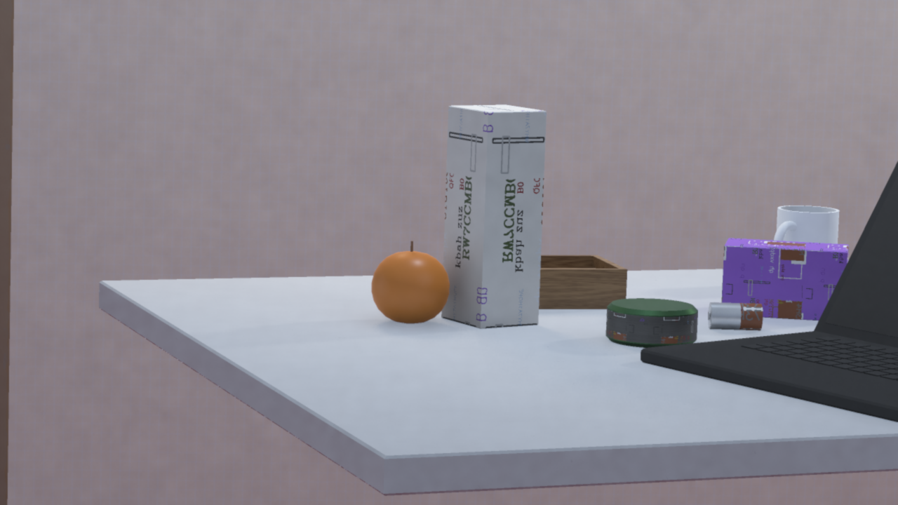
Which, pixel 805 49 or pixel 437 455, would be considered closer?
pixel 437 455

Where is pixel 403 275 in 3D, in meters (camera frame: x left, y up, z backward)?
(0.043, -0.021, -2.589)

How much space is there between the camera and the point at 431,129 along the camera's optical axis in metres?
5.133

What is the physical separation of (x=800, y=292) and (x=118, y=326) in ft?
8.482

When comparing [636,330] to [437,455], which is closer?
[437,455]

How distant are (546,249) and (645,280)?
2.212 m

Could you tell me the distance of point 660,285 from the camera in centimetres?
294.1

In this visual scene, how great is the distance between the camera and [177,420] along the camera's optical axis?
5.159 metres

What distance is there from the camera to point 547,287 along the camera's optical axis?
2.740 metres

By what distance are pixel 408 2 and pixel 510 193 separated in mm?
2529

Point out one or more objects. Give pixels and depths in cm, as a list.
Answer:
- box [494, 214]: 259.8 cm

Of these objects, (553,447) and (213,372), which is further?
(213,372)

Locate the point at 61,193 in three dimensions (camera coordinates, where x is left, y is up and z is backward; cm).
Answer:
(71.7, 11.0, -508.0)

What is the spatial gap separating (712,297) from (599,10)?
232.3 cm

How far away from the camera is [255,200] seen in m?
5.118

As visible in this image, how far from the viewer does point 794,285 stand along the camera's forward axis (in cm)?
272.8

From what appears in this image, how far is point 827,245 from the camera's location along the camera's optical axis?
108.86 inches

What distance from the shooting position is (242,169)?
5108mm
